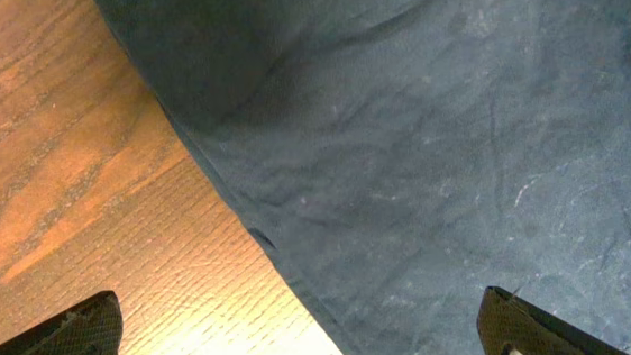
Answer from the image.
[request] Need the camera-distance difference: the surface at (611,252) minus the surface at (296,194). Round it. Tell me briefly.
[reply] 0.04 m farther.
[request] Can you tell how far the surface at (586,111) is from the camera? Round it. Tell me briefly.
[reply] Close to 0.23 m.
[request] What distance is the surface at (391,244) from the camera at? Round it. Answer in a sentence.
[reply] The depth is 0.21 m.
